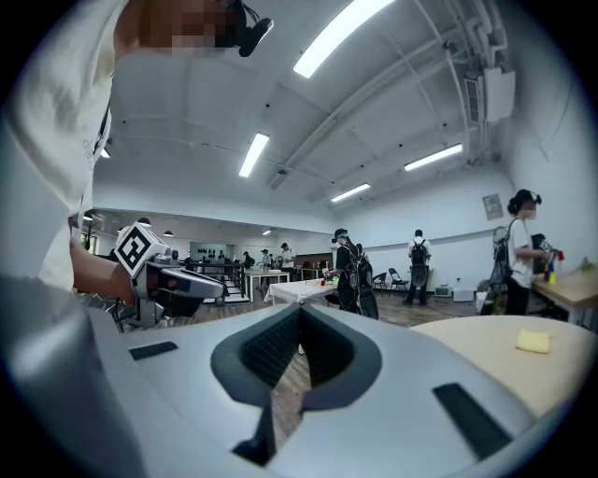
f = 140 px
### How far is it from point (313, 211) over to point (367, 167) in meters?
about 2.32 m

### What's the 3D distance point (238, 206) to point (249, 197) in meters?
about 0.43 m

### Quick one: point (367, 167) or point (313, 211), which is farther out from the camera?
point (313, 211)

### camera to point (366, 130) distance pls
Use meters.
about 2.14 m

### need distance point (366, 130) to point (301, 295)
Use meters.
about 2.99 m

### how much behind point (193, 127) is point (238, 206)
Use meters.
about 1.60 m

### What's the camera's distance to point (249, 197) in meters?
about 3.78 m

